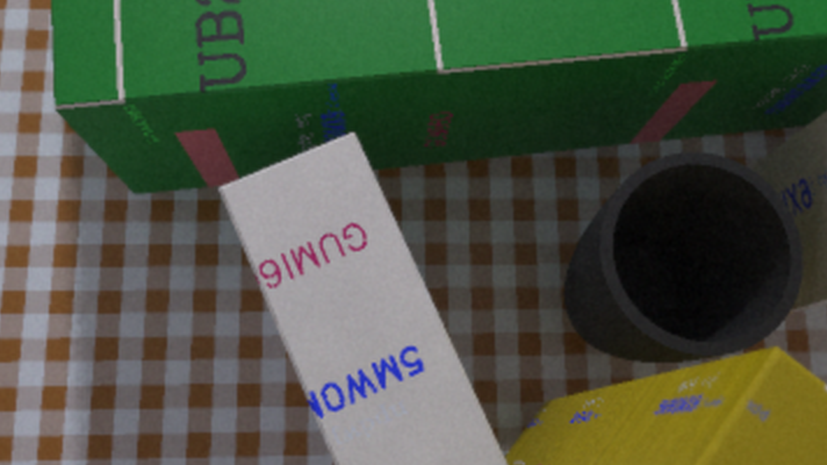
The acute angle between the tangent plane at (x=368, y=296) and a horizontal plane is 0 deg.
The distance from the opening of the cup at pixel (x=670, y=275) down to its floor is 7 cm.
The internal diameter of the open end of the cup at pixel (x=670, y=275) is 4 cm.
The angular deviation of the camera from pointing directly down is 13 deg.
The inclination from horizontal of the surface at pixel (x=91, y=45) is 0 deg.
